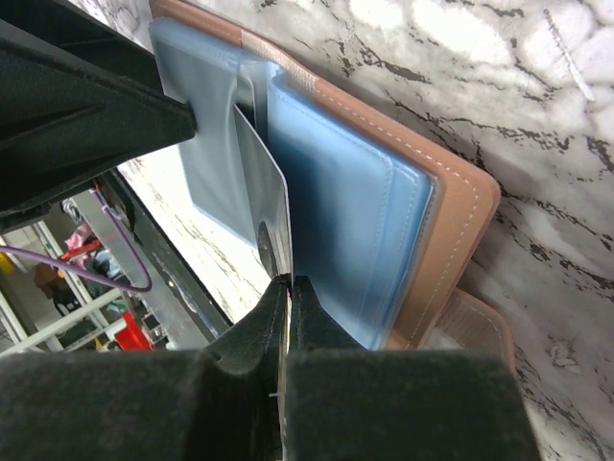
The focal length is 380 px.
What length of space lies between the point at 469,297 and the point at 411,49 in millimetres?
71

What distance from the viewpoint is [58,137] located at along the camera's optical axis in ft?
0.44

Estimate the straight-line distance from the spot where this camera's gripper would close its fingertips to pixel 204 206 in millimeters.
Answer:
77

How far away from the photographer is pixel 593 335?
90 mm

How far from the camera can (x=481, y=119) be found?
8.4 cm

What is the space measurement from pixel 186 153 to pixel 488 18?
14.2 centimetres

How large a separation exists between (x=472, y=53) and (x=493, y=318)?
72mm

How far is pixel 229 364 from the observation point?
3.8cm

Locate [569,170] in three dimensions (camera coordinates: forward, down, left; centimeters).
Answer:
(7.6, -1.3, -5.3)

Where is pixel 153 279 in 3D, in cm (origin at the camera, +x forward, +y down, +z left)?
(56.9, 7.1, 23.7)

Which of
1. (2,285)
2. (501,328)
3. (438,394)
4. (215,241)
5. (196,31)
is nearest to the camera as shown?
(438,394)

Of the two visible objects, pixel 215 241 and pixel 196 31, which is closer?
pixel 196 31

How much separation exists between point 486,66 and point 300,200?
0.235 ft

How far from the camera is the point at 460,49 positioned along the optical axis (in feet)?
0.26

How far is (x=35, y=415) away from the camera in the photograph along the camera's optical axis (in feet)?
0.10

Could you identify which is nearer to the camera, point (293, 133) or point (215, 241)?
point (293, 133)

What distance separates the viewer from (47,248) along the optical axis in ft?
6.74

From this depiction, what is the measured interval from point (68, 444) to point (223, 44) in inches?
5.16

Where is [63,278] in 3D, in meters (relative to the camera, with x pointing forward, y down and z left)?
(2.128, 0.256, 1.409)

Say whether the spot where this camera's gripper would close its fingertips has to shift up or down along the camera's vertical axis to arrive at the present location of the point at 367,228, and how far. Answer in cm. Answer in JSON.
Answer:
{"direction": "up", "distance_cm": 2.1}

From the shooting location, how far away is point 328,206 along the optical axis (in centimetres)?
12.2

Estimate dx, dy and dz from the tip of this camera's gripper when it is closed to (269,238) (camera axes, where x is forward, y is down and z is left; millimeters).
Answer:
(6, -17, 11)

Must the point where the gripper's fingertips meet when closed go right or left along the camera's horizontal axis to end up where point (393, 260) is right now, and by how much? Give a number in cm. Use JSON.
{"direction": "right", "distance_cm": 3.0}

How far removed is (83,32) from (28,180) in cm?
6.9

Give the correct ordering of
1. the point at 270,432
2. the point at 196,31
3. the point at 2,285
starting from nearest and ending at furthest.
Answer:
the point at 270,432 < the point at 196,31 < the point at 2,285

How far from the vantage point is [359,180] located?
106 mm
